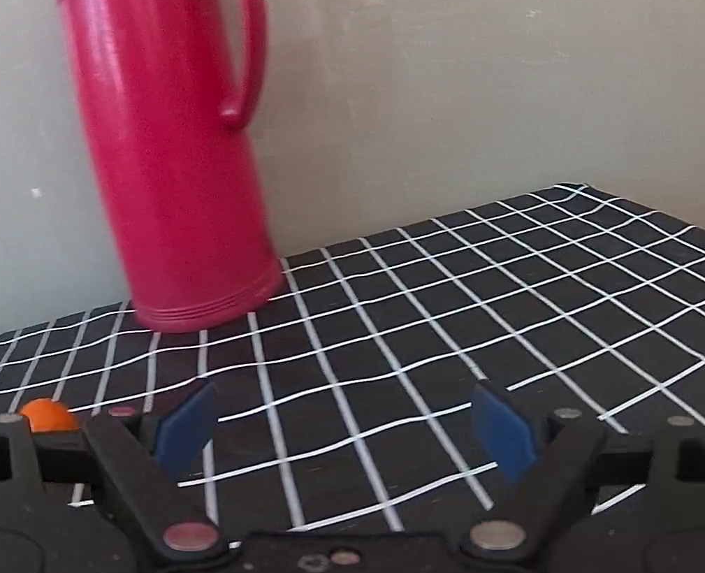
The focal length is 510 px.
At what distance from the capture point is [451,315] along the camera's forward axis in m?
0.343

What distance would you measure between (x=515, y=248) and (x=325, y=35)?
25.9cm

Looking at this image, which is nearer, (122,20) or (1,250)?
(122,20)

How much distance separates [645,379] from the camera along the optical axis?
242mm

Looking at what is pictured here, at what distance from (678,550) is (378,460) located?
0.194m

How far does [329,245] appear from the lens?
51.7 centimetres

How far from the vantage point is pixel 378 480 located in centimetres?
22.4

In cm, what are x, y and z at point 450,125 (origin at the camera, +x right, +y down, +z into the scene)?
(10.0, -16.3, 50.5)

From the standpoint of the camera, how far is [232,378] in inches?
12.46

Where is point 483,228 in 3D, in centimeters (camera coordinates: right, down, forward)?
(12.1, -5.3, 47.0)

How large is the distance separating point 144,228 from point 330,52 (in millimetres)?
238

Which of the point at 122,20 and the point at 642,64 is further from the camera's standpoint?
the point at 642,64

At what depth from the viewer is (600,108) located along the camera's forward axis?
540 millimetres

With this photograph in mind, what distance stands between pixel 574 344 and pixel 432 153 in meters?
0.287

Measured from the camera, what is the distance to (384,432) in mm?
253

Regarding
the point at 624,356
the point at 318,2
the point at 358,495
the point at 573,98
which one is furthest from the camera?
the point at 573,98

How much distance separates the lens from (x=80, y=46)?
0.313 meters

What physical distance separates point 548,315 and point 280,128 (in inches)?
11.57

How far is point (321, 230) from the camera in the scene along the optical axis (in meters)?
0.511

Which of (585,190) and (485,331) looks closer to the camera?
(485,331)

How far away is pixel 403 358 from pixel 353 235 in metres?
0.235

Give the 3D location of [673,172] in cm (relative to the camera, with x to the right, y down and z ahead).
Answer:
(44.1, -15.2, 60.3)

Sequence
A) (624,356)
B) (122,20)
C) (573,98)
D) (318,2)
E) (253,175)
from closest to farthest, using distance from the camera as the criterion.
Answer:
(624,356)
(122,20)
(253,175)
(318,2)
(573,98)
